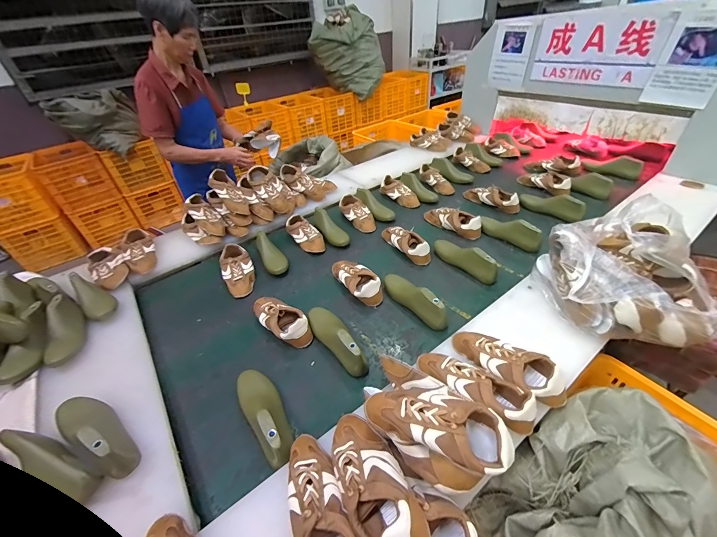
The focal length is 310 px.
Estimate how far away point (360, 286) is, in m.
0.963
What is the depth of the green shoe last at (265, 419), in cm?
67.1
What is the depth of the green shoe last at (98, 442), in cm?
60.8
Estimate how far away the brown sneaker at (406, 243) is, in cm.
112.8
